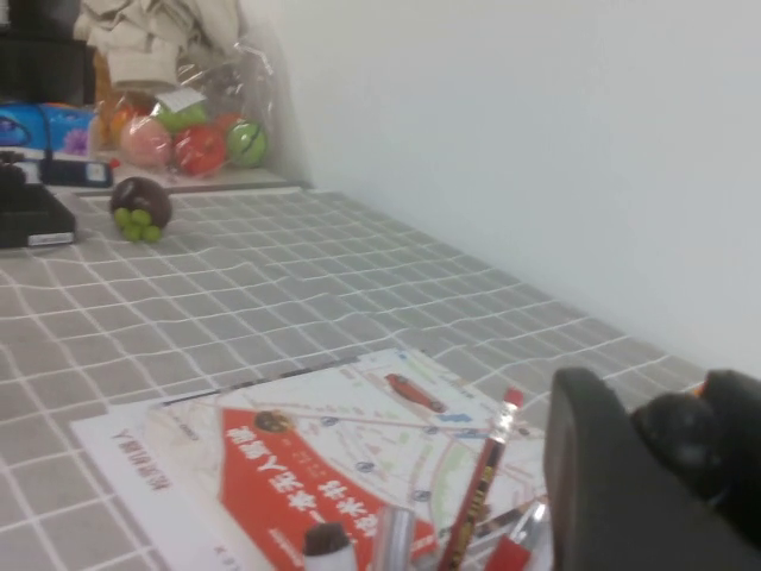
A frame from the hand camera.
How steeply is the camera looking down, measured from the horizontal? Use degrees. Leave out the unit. 21
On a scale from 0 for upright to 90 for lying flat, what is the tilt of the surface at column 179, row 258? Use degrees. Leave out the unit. 90
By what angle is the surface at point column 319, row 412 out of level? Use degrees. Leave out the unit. 1
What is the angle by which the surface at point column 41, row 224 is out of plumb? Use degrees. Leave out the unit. 24
